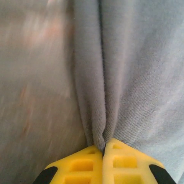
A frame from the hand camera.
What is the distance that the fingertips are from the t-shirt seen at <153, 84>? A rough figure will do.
5 cm

